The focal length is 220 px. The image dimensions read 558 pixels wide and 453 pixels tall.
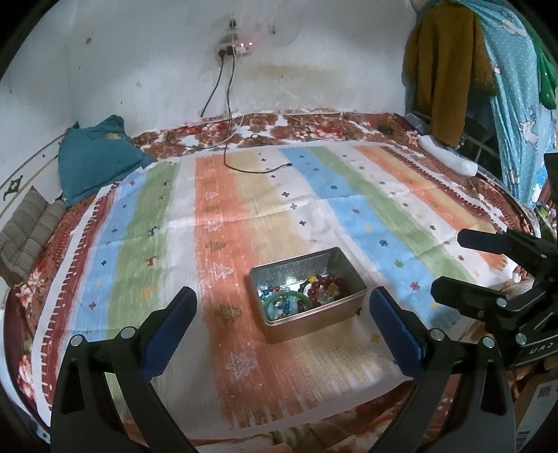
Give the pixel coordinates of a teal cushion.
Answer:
[93,160]

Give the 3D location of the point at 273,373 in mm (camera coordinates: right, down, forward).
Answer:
(-12, 180, 227)

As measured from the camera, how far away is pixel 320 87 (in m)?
0.998

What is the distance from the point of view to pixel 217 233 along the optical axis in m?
0.424

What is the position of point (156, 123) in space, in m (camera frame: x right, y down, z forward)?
(-0.661, -0.561, 0.879)

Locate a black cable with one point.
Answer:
(246,171)

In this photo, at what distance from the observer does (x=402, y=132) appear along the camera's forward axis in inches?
40.28

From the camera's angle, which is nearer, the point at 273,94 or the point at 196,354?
the point at 196,354

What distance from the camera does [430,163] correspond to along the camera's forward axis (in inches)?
32.98

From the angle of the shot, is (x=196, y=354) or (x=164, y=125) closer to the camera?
(x=196, y=354)

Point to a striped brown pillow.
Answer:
(24,233)

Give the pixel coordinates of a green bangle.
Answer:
(284, 301)

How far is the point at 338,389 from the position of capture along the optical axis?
0.651 ft

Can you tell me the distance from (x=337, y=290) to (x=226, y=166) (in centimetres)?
52.8

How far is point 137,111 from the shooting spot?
0.796 m

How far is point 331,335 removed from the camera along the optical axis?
0.891ft

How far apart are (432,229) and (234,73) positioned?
1073 millimetres

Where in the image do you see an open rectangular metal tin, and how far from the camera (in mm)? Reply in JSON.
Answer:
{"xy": [344, 315], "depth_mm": 279}

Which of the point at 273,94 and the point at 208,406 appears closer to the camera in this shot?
the point at 208,406

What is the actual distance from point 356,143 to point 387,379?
96.0 centimetres

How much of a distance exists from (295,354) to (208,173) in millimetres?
569

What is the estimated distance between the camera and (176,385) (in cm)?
19.1

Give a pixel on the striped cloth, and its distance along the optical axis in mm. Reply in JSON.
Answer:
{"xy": [243, 216], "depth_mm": 475}
